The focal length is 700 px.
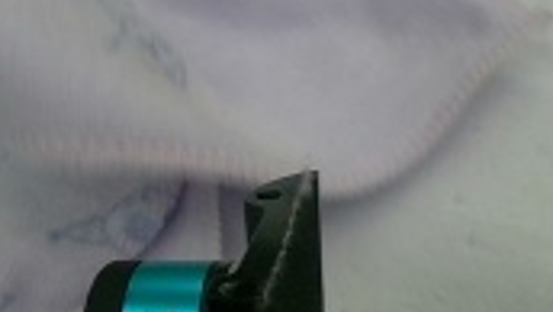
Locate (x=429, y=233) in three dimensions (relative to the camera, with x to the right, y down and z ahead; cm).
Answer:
(3.4, 1.7, 15.3)

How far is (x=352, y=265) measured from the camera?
6.06 inches

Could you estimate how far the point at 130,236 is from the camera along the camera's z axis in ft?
0.47

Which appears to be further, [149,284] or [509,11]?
[509,11]

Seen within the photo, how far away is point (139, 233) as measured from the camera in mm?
145

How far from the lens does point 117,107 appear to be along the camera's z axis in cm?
15.1

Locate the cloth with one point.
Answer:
(104, 43)

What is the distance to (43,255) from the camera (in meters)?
0.14

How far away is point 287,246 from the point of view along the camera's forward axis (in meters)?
0.08

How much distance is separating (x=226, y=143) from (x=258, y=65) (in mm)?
33

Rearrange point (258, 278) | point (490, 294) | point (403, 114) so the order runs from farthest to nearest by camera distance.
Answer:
point (403, 114) > point (490, 294) > point (258, 278)

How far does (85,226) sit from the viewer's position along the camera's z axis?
0.480 feet

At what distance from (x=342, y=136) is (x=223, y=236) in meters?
0.04

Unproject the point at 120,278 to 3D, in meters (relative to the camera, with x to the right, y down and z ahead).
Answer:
(-0.018, 0.014, 0.083)

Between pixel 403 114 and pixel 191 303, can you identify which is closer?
pixel 191 303

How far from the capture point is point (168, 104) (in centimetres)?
15.6

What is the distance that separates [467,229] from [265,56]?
65mm
